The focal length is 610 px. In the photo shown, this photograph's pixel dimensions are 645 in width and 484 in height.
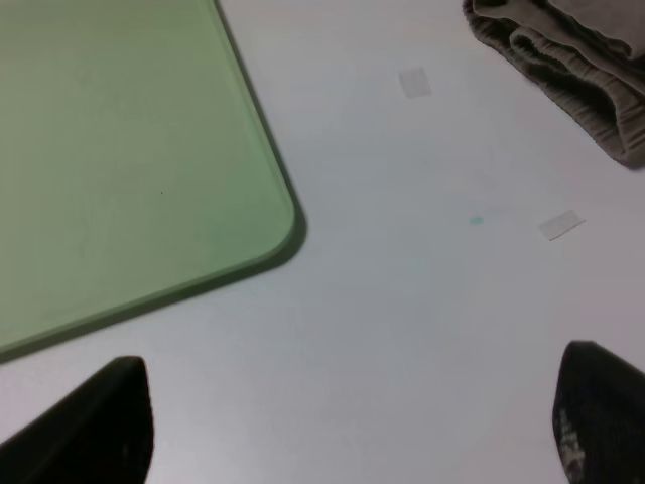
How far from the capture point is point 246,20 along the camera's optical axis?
0.52 m

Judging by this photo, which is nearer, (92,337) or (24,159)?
(92,337)

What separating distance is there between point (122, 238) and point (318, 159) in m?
0.14

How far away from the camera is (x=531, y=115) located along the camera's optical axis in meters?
0.44

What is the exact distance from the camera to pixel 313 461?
0.33 metres

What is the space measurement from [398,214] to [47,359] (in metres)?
0.24

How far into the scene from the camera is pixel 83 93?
484 millimetres

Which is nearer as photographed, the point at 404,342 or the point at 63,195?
the point at 404,342

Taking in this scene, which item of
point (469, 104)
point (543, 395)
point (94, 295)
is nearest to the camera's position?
point (543, 395)

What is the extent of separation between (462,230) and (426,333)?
2.95 inches

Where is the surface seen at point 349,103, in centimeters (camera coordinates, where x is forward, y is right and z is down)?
(46.0, 2.1, -10.2)

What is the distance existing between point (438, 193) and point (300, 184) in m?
0.09

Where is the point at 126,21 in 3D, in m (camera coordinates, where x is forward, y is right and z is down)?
(0.525, -0.166, -0.184)

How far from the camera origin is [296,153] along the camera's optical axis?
1.443 ft

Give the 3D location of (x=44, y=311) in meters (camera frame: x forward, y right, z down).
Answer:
(0.389, -0.174, 0.045)

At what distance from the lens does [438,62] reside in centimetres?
47.3

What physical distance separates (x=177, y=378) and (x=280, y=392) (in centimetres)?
6.2

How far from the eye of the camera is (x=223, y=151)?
44.1cm

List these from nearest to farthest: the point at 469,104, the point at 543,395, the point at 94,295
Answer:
the point at 543,395 < the point at 94,295 < the point at 469,104

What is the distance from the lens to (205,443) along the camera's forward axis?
13.40 inches

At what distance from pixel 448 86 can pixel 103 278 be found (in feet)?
0.92

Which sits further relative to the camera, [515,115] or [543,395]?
[515,115]

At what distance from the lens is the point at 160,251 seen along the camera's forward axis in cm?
40.2
